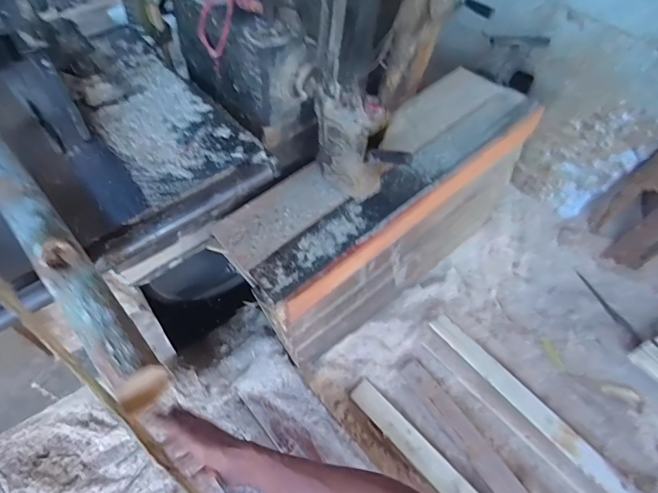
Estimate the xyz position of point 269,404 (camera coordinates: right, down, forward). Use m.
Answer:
(-0.206, 0.544, 1.370)

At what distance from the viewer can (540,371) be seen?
1.640m

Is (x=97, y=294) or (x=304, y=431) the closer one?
(x=97, y=294)

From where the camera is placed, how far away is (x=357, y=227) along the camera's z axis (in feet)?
3.668

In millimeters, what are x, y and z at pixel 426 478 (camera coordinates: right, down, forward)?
(327, 790, 1406)

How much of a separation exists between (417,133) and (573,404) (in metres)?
1.150

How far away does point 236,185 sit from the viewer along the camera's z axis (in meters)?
0.876

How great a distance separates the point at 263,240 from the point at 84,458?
807 millimetres

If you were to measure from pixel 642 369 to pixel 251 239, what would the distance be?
1.477 metres

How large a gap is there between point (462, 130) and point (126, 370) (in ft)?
4.035

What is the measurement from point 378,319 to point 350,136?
838 mm

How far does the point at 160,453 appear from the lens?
51.0cm

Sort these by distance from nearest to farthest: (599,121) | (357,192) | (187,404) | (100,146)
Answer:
1. (100,146)
2. (357,192)
3. (187,404)
4. (599,121)

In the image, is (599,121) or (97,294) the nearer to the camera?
(97,294)

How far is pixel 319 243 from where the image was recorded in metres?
1.095

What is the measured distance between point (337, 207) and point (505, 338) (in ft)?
3.409

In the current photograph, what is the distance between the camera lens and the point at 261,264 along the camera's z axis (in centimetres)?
106.0

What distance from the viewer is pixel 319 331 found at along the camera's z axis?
134.3 cm

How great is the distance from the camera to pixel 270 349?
1.443 m

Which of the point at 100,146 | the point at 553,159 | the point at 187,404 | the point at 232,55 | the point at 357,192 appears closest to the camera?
the point at 100,146

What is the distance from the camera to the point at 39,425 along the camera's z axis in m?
1.068

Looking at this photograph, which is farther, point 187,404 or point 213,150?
point 187,404

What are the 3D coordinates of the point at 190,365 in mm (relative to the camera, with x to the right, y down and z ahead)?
(-491, 420, 1382)
